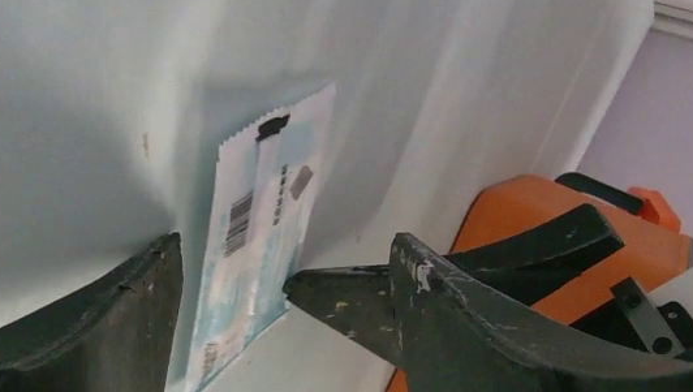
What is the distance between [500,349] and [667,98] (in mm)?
784

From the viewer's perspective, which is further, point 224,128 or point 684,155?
point 684,155

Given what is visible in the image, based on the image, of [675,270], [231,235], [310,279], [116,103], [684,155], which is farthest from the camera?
[684,155]

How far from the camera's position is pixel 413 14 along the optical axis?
0.20 meters

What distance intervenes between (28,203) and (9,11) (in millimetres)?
38

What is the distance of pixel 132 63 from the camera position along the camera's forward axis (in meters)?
0.11

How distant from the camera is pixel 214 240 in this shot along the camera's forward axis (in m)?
0.16

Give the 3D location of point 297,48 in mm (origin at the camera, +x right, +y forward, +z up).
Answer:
(-14, 152, 40)

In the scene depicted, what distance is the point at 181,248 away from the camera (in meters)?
0.15

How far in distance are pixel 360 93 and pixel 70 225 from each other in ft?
0.36

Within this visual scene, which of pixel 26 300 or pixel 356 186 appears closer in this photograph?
pixel 26 300

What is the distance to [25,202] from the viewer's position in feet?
0.34

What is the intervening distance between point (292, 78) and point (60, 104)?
0.230ft

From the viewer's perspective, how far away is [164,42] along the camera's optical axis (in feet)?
0.37

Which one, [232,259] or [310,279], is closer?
[232,259]

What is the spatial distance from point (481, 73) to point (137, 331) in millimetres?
228

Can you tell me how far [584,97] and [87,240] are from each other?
53.3 cm

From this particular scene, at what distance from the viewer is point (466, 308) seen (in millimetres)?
94

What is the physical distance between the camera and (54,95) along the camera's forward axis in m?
0.10

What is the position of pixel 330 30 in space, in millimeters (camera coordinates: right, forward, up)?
(-5, 161, 48)

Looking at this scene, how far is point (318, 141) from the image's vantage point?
0.18 meters

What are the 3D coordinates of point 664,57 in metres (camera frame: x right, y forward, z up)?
(0.399, 0.743, 0.175)

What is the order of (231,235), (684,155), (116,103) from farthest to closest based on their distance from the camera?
(684,155), (231,235), (116,103)
